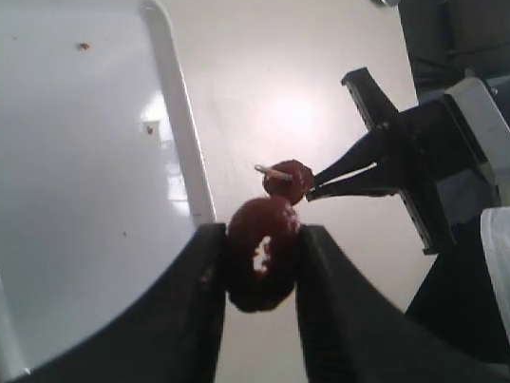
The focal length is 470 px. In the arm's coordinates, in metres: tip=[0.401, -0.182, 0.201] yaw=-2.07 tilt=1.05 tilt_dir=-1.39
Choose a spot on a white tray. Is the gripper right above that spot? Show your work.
White tray: at (77, 212)
Spot straight below the gripper: left of the picture
Gap right in the picture: about 0.083 m
Gap up in the picture: about 0.021 m
Picture right, in the arm's axes = (cos(yaw), sin(yaw)) = (cos(-2.07), sin(-2.07)) = (-0.479, -0.878)
Picture up, in the arm's axes = (-sin(yaw), cos(yaw)) = (0.878, -0.479)
Move = gap right * picture right + gap up * picture up = 0.083 * (-0.479, -0.878) + 0.021 * (0.878, -0.479) = (-0.021, -0.083) m
New position = tip + move = (0.401, -0.182) + (-0.021, -0.083) = (0.380, -0.265) m
Length of the move = sqrt((-0.021)^2 + (-0.083)^2) = 0.086 m
Lined up (within 0.02 m)? 0.086 >= 0.02, so no
